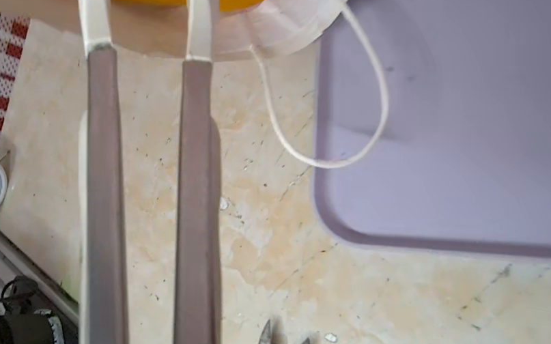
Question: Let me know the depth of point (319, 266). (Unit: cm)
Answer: Maybe 33.1 cm.

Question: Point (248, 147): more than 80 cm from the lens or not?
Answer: no

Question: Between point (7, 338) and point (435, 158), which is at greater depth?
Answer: My answer is point (7, 338).

